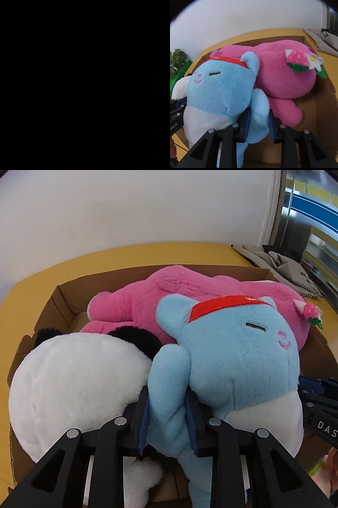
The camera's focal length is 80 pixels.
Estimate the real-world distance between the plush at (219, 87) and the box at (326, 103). Roughly 17.4 centimetres.
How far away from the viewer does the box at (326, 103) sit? Estimated at 9.8 centimetres.
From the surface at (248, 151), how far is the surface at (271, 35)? Around 58.5 centimetres, point to point.
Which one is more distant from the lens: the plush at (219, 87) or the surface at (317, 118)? It would be the surface at (317, 118).
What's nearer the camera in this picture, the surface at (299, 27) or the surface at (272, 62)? The surface at (272, 62), I think.
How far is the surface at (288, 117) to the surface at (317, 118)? Looks like 8.3 centimetres.
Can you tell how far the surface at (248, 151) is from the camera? Somewhere near 12.3 centimetres.
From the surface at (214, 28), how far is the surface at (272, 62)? That's roughly 79.2 centimetres.
